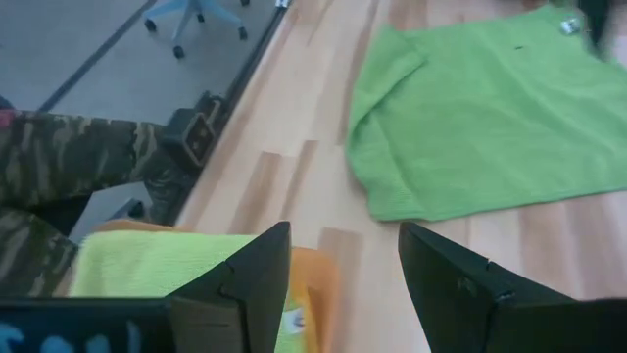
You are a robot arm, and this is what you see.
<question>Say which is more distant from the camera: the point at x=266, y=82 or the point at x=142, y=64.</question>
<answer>The point at x=142, y=64</answer>
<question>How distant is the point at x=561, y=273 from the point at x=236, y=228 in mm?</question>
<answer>289 mm</answer>
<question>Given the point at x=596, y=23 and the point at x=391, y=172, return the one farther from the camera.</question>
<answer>The point at x=391, y=172</answer>
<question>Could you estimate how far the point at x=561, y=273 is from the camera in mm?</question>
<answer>268 mm</answer>
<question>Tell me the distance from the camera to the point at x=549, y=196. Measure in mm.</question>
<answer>308 mm</answer>
